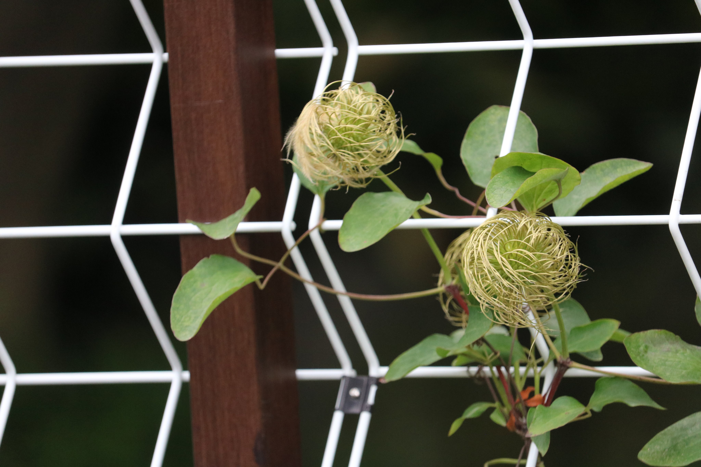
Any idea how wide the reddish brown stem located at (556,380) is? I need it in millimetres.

Best guess: 4 millimetres.

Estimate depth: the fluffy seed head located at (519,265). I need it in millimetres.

The depth is 332 millimetres.

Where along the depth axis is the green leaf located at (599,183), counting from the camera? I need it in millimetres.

I'd estimate 377 millimetres.

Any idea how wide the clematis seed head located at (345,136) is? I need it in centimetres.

Just about 5.4 centimetres.

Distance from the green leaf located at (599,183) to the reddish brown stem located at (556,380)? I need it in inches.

Somewhere around 3.8 inches.

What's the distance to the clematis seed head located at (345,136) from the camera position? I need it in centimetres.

That's 36.2 centimetres.

